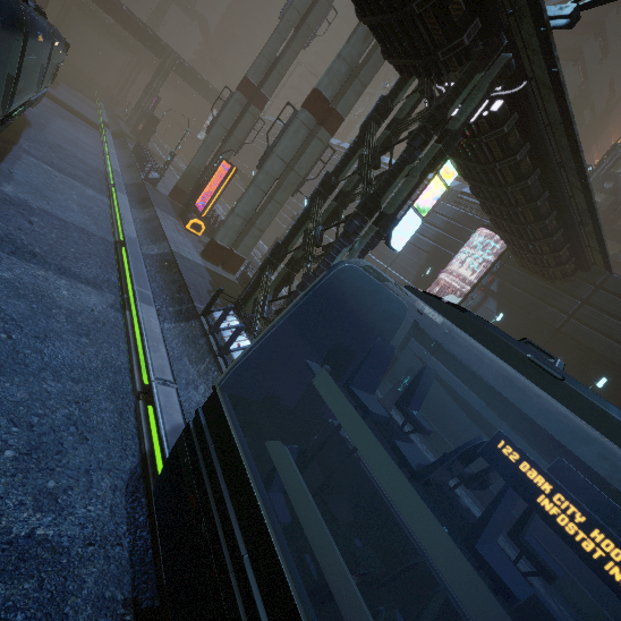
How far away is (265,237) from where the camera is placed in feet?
137

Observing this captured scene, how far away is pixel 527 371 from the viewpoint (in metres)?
3.57

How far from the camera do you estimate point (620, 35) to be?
1491 inches

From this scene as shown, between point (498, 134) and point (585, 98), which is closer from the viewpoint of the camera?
point (498, 134)

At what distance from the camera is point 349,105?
1865cm

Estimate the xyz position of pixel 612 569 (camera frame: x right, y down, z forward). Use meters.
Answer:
(1.80, 1.54, 2.10)

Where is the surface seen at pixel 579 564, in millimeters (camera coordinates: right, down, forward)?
(11066, 10452, 14518)

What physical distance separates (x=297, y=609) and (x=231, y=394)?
2.99 meters

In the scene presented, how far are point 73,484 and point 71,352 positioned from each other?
375 cm

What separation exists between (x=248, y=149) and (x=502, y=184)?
49.0m

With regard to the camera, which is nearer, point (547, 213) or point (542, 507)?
point (542, 507)

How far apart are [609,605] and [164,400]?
18.2 metres

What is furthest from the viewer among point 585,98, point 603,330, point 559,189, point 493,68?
point 585,98

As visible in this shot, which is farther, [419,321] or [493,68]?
[419,321]

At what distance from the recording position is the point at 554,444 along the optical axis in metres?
16.4

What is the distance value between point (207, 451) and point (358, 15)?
460 inches

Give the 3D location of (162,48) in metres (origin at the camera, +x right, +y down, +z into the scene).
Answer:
(-19.82, -35.26, 49.62)

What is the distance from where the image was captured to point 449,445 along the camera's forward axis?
512cm

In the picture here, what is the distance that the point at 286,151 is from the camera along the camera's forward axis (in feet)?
60.4

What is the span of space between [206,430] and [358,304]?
2869mm

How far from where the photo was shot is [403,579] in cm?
503

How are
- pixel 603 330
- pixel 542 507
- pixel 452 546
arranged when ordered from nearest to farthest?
pixel 542 507
pixel 452 546
pixel 603 330

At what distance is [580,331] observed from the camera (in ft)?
56.8
